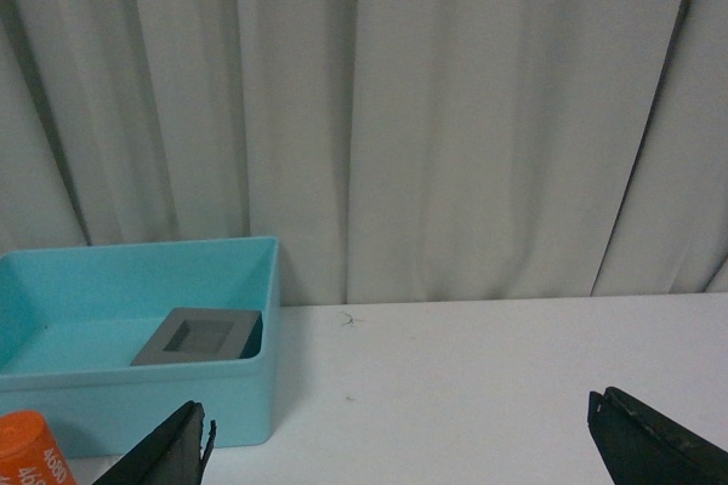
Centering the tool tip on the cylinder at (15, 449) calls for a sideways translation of 23.2 centimetres left.
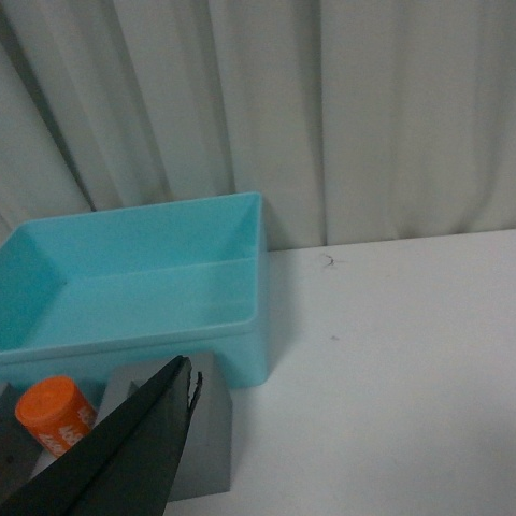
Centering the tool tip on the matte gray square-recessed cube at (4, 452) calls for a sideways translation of 27.0 centimetres left.
